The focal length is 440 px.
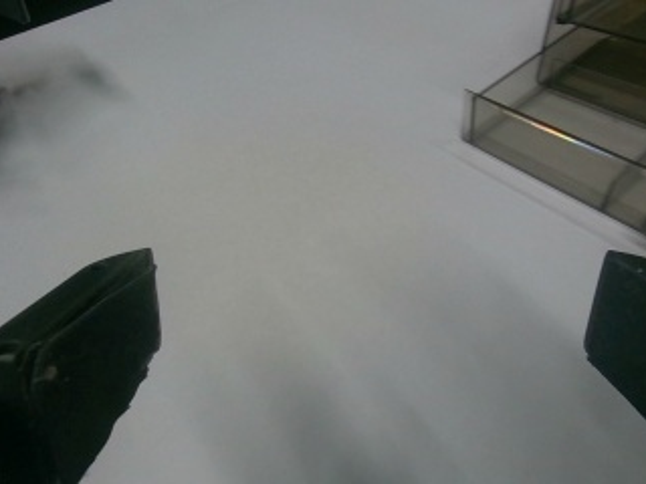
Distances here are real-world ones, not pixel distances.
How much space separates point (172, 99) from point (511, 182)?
0.24 metres

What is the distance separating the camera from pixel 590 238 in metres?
0.18

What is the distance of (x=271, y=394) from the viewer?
15.9 centimetres

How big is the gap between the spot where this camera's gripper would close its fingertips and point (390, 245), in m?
0.09

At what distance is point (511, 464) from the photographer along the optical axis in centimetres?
13.2

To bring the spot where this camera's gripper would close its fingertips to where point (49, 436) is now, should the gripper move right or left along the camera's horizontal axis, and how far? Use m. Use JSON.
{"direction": "left", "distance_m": 0.046}

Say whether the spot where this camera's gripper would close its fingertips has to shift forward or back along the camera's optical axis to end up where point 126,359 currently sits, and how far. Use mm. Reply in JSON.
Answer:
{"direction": "back", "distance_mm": 37}

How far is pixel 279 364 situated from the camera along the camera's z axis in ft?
0.55

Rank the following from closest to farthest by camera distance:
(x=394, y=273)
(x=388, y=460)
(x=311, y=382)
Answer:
(x=388, y=460), (x=311, y=382), (x=394, y=273)

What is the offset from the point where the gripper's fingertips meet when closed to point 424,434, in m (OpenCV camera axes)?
(0.023, 0.056, 0.030)

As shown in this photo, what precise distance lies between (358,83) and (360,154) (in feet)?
0.25

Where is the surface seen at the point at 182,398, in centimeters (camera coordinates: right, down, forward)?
(-5.2, 5.8, 16.4)

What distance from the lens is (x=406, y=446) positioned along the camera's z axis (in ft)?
0.46

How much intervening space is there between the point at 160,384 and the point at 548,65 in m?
0.25

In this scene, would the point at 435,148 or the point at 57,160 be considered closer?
the point at 435,148

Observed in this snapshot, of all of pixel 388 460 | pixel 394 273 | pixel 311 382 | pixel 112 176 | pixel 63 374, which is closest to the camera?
pixel 63 374

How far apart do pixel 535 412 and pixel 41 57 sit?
0.48 meters

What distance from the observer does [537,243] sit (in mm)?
185

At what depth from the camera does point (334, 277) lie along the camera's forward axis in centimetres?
18.9

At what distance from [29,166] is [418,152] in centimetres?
24.9

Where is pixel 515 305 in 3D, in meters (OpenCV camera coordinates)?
(0.074, 0.024, 0.167)

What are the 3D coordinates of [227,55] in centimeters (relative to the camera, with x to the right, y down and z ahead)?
(-7.6, -14.9, 34.9)

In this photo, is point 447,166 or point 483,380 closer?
point 483,380

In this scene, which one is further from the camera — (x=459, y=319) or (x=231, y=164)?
(x=231, y=164)

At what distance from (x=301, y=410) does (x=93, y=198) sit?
0.591 ft

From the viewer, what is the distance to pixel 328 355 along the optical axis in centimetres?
16.6

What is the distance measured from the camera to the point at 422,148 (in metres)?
0.24
